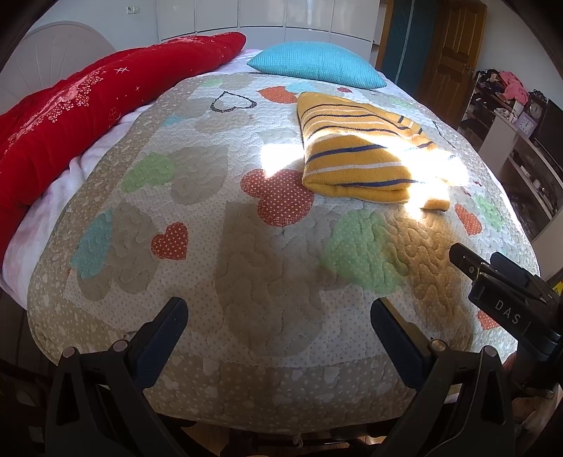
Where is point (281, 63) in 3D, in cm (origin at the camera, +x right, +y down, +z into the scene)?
(0.6, -50.9, 49.0)

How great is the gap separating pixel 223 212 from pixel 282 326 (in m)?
0.126

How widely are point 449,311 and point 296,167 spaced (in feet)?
0.812

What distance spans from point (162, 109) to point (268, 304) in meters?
0.482

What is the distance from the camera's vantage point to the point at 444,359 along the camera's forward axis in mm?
52

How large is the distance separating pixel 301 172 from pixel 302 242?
0.343 ft

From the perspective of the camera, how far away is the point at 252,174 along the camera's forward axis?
0.255m

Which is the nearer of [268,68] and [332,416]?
[332,416]

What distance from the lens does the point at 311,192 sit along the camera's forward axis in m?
0.238

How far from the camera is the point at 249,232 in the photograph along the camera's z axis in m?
0.201

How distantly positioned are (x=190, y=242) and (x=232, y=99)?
0.402 meters

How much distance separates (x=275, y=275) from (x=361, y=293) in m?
0.075

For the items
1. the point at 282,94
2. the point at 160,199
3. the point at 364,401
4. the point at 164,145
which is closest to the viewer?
the point at 364,401

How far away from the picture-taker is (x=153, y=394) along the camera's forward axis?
0.415ft

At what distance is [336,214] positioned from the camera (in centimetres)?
21.9

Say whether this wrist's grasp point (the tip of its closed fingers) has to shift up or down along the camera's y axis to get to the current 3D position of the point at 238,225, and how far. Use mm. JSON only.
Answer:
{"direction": "up", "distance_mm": 45}

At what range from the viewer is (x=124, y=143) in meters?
0.301

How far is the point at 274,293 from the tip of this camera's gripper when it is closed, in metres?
0.039

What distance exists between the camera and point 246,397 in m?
0.134

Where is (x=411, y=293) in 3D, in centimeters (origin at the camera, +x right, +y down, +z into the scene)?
(12.4, 5.4, 17.1)

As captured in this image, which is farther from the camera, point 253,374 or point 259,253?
point 259,253

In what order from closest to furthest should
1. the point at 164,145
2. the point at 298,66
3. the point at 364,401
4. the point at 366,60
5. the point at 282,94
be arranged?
the point at 364,401
the point at 164,145
the point at 282,94
the point at 298,66
the point at 366,60

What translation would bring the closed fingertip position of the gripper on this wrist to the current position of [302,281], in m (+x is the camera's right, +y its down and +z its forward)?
(0.019, 0.003, 0.044)

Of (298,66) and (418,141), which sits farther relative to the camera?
(298,66)

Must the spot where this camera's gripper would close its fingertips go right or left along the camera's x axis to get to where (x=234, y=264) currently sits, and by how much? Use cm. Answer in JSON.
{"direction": "left", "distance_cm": 3.8}

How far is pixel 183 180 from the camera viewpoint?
24.5 centimetres

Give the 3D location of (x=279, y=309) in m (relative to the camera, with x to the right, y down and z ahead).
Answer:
(0.000, 0.057, 0.160)
